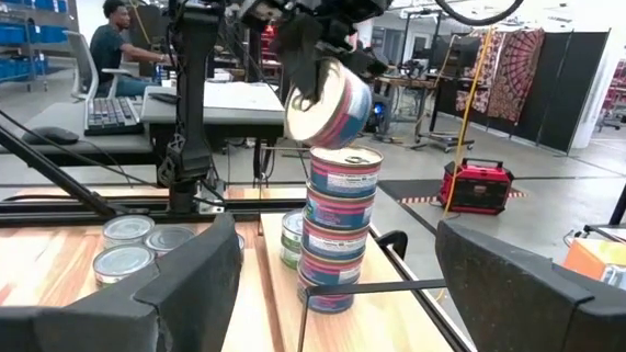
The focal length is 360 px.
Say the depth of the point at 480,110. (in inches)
Around 234.2 in.
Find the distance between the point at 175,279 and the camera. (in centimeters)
Somewhere near 6.7 cm.
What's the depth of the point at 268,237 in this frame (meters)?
0.631 m, roughly.
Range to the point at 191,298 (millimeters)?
It's roughly 70 mm from the lens.
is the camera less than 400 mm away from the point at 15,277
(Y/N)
N
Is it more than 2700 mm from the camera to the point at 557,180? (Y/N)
Y
